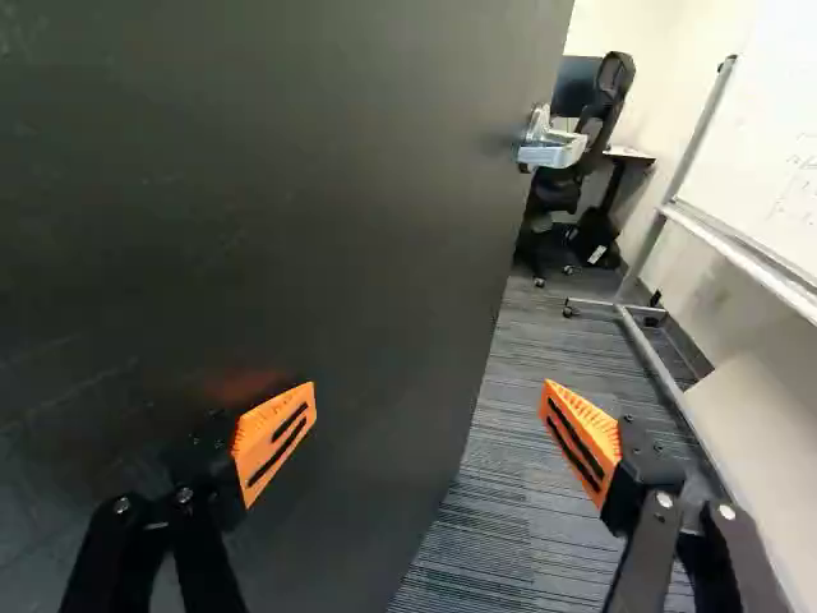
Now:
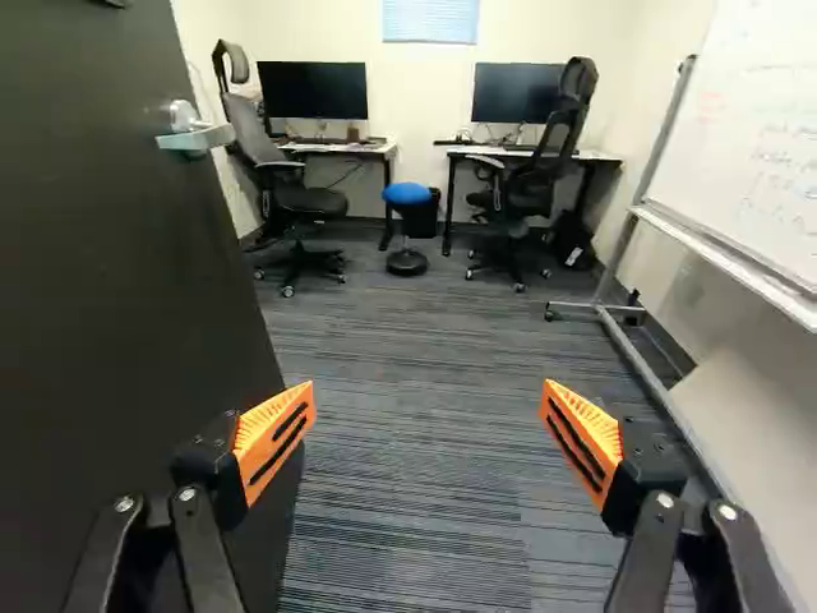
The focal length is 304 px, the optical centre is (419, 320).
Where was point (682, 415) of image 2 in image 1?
[694, 416]
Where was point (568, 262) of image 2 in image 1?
[591, 260]
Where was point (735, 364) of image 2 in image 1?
[753, 369]
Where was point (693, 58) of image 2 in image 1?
[734, 58]
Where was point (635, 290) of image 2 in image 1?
[657, 291]
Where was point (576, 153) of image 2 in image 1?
[607, 149]
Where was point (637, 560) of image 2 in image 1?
on the gripper
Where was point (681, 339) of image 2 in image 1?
[700, 342]
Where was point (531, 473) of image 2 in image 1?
[540, 459]
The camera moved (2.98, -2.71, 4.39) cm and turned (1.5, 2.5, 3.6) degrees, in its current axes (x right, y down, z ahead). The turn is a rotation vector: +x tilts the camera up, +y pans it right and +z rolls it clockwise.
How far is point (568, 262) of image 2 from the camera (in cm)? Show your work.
Match in image 1: (591, 260)
Lens distortion: small
Corrected for the turn = (591, 260) rotated by (-1.5, -2.5, -3.6) degrees = (569, 260)
Disparity in y = 260 - 262 = -2 px, too small to triangulate
Estimated depth ≈ 237.2 cm
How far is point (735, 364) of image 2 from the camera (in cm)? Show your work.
Match in image 1: (753, 369)
Lens distortion: too large to triangulate
Estimated depth ≈ 104.0 cm
